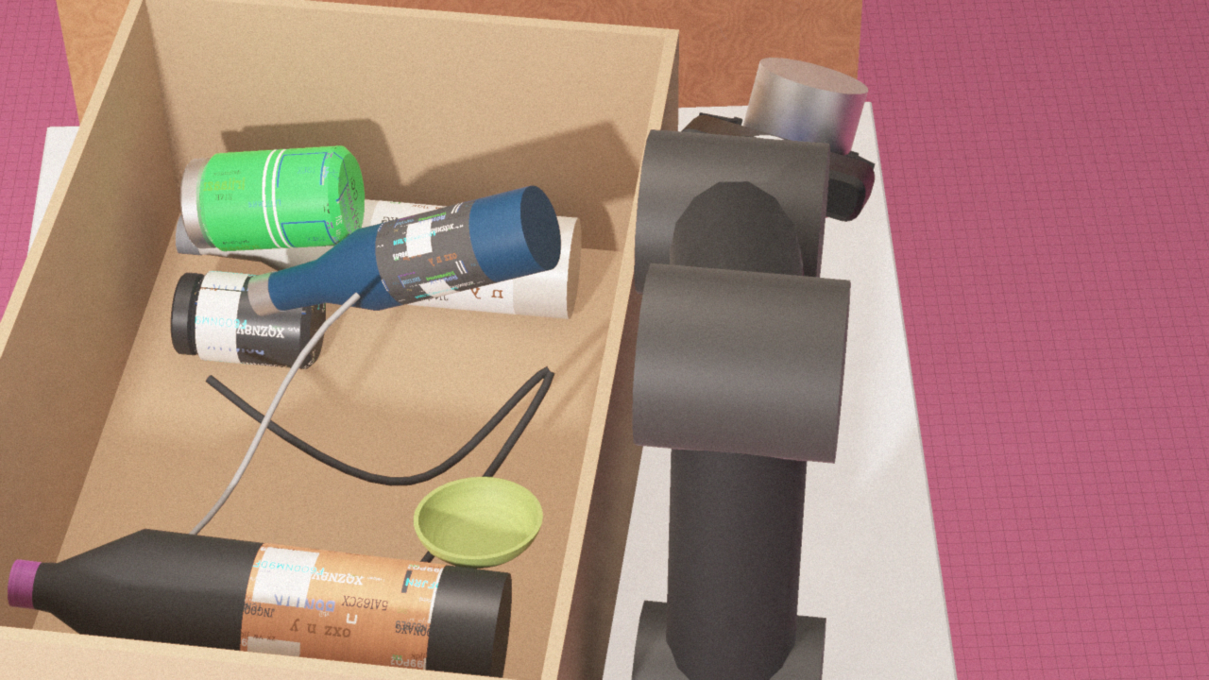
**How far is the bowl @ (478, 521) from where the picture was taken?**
6.0 feet

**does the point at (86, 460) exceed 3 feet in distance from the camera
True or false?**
true

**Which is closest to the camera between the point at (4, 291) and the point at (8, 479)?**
the point at (8, 479)

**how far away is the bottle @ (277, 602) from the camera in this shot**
5.7 feet

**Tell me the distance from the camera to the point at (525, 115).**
6.9 feet

